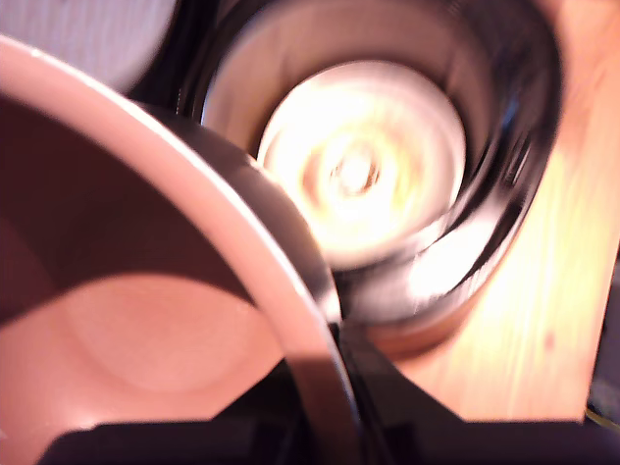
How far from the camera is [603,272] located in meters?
0.354

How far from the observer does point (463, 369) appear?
14.17 inches

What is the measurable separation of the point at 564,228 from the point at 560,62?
19.2cm

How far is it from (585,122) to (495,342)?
205 mm

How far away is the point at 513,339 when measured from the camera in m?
0.357

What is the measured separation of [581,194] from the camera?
0.370 m

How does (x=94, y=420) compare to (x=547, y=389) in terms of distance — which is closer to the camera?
(x=94, y=420)

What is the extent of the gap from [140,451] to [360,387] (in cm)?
4.8

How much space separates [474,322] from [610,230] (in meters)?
0.133

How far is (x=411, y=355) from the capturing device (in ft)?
1.218

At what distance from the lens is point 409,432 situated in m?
0.061

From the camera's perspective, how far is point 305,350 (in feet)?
0.267

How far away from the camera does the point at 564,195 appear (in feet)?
1.223

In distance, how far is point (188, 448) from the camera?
5.5 cm

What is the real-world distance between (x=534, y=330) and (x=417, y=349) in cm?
9.3

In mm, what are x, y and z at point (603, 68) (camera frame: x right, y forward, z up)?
(258, 388, 145)

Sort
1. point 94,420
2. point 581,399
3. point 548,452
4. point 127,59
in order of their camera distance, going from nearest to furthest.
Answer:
point 548,452 < point 94,420 < point 127,59 < point 581,399

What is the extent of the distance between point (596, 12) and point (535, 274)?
249mm

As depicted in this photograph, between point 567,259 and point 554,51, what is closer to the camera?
point 554,51

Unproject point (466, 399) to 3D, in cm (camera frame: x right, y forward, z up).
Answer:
(12.4, 35.4, -13.3)

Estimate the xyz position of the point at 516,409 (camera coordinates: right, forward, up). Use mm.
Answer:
(160, 345, -137)

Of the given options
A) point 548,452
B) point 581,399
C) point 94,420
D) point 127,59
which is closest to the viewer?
point 548,452

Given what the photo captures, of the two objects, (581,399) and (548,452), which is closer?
(548,452)
